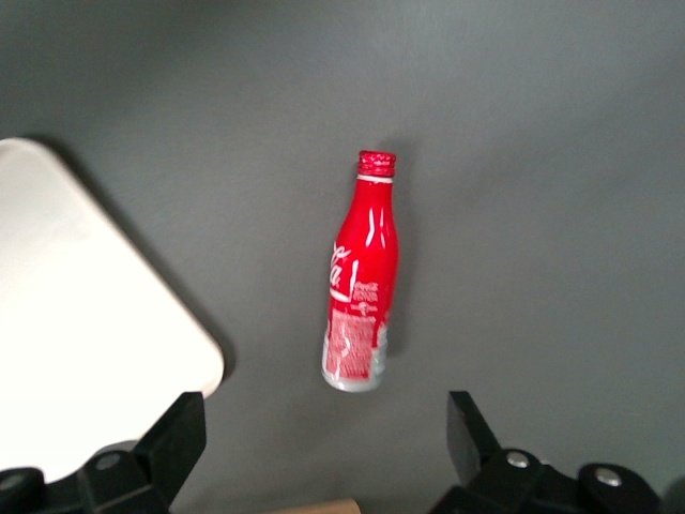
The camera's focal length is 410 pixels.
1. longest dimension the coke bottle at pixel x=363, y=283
about 180 mm
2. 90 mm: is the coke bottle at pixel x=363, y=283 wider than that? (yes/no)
no
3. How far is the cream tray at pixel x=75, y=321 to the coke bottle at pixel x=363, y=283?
about 260 mm
